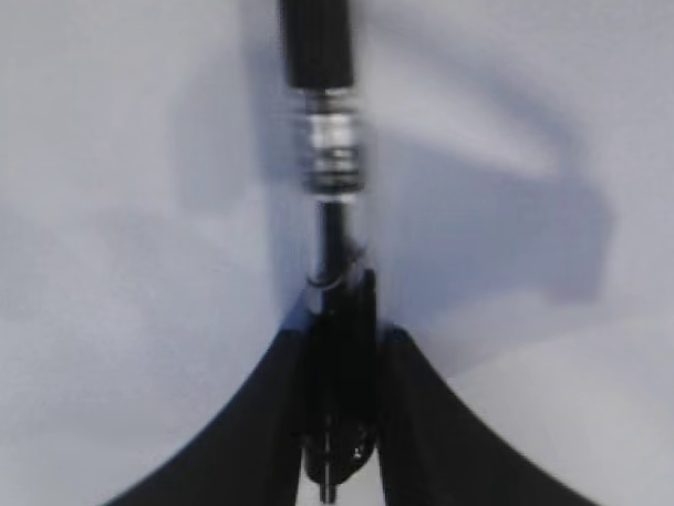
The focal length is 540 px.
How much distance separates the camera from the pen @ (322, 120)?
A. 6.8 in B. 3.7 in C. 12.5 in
B. 3.7 in
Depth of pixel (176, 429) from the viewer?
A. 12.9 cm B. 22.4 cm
A. 12.9 cm
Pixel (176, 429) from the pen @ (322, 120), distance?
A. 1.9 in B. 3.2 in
B. 3.2 in
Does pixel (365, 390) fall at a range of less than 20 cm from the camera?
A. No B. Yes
B. Yes
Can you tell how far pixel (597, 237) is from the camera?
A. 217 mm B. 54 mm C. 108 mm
C. 108 mm
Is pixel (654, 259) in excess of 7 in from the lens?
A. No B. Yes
A. No
